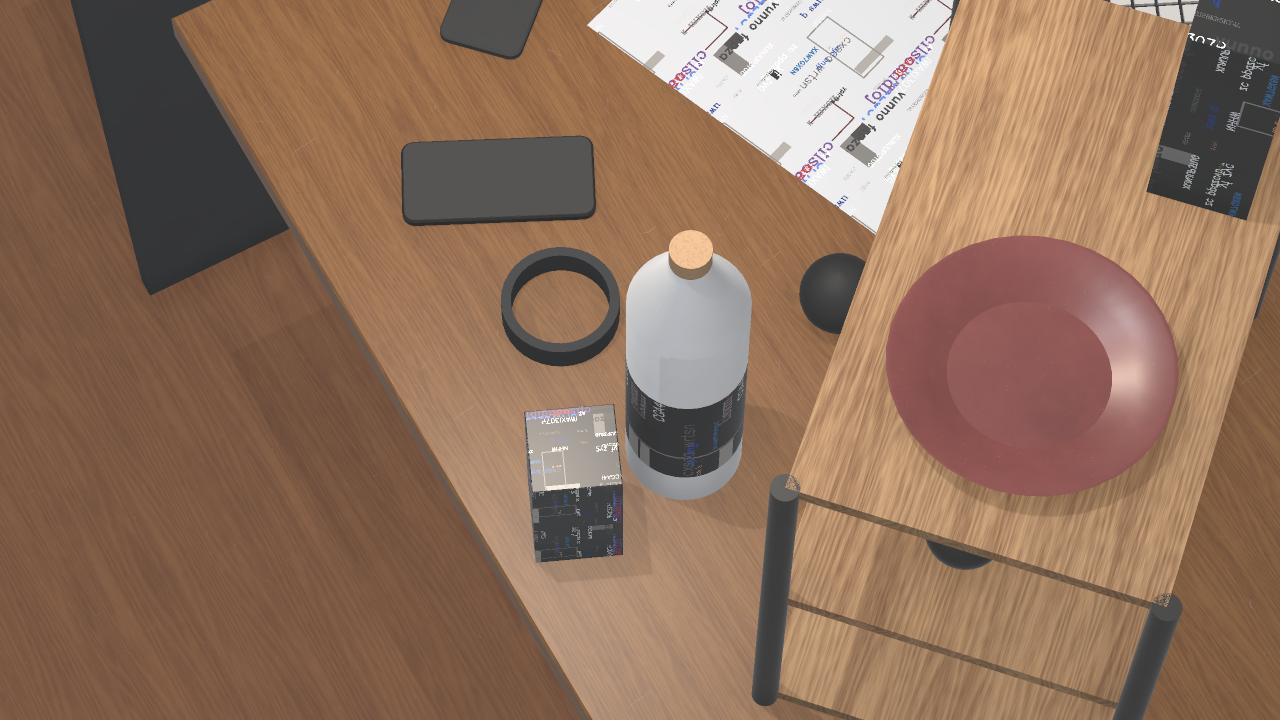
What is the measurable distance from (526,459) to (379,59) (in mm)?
374

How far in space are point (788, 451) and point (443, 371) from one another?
0.27m

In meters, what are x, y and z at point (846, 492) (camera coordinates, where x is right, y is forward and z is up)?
(0.132, 2.266, -0.085)

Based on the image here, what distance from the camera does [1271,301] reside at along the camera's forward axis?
8.976 feet

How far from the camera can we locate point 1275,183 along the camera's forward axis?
7.780 ft

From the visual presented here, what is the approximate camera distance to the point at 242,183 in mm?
3652

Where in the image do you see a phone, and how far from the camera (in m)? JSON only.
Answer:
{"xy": [498, 180], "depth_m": 2.772}

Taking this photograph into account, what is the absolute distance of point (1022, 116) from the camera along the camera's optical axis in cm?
239.4

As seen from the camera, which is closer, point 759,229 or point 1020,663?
point 1020,663

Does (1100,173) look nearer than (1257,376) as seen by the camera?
Yes

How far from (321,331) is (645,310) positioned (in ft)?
4.34

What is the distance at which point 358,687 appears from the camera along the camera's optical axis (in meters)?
3.54

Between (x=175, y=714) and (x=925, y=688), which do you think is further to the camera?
(x=175, y=714)

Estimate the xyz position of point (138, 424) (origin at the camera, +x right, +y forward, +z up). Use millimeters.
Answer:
(-521, 3674, -67)

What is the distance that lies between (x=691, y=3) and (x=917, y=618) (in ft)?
2.16

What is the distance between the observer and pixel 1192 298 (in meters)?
2.33

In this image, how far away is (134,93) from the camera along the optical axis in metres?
3.41

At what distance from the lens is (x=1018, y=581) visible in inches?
95.57
